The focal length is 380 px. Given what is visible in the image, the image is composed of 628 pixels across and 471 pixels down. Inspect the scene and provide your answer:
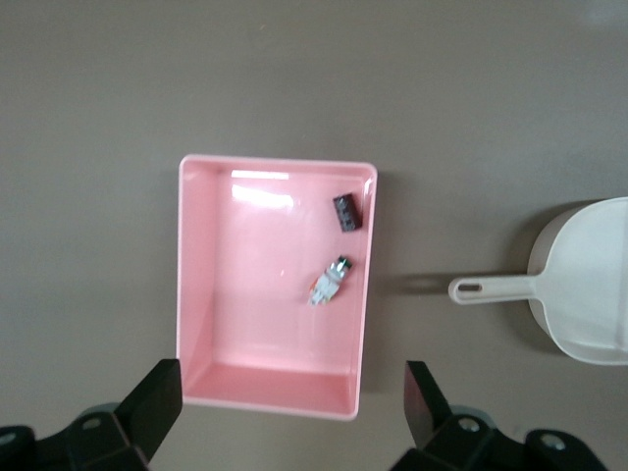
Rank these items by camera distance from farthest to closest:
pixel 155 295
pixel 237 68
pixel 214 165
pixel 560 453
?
pixel 155 295 → pixel 237 68 → pixel 214 165 → pixel 560 453

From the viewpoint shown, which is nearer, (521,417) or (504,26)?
(504,26)

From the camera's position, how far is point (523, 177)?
20.99 inches

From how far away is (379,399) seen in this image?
0.58m

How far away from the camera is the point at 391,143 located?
0.54 m

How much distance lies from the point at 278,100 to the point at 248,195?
5.69 inches

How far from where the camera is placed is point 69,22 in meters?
0.56

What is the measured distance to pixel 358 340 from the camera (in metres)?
0.53

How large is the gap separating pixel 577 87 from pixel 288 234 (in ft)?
1.47

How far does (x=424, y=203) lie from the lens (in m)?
0.55

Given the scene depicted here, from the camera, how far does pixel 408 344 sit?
568mm

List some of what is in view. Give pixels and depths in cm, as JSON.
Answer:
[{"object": "dark block", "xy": [346, 212], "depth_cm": 53.5}, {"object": "whitish scrap", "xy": [328, 283], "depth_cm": 54.8}, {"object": "bin", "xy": [195, 295], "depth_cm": 53.0}]

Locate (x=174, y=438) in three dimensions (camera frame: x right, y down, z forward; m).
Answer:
(-0.232, 0.323, 0.613)

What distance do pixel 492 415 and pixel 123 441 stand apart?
60.5 centimetres

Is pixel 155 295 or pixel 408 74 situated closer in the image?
pixel 408 74

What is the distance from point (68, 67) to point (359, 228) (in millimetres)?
502

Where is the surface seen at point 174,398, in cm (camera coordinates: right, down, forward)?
(-5.5, 6.1, 14.5)

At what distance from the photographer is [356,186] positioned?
1.805 feet
